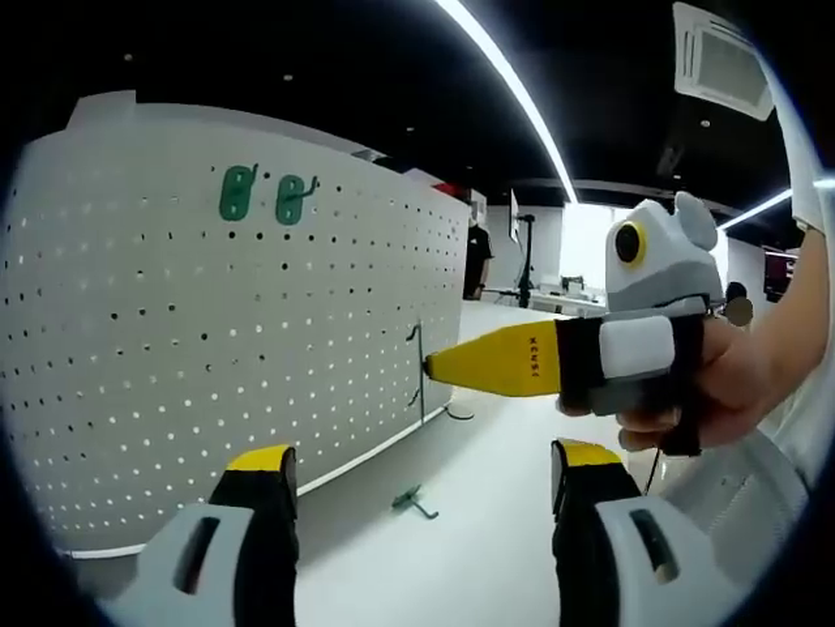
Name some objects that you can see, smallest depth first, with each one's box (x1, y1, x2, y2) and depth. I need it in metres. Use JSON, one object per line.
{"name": "green hook", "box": [219, 163, 258, 221], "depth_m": 0.161}
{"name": "green hook", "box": [275, 175, 318, 226], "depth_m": 0.202}
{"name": "green hook", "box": [391, 485, 438, 520], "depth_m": 0.272}
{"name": "black tripod stand", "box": [518, 214, 535, 308], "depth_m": 2.189}

